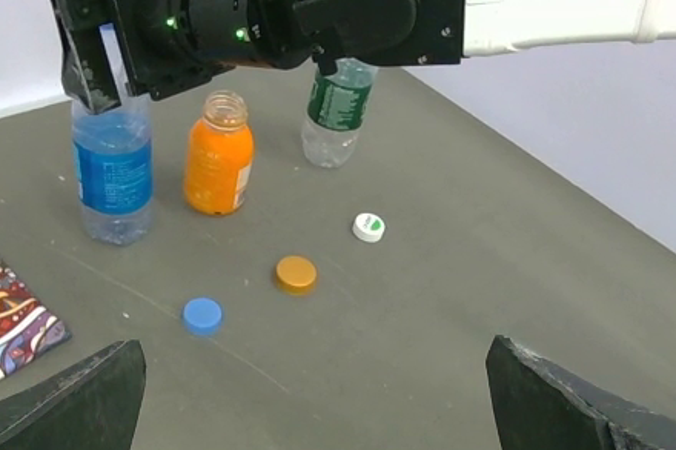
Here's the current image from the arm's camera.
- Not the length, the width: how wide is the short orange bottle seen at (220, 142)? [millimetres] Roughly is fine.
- approximately 59 millimetres
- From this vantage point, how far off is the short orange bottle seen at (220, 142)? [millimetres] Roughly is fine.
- approximately 550 millimetres
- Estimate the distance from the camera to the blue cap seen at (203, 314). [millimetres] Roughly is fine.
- approximately 514 millimetres
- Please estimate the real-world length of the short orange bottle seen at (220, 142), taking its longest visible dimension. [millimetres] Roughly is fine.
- approximately 119 millimetres
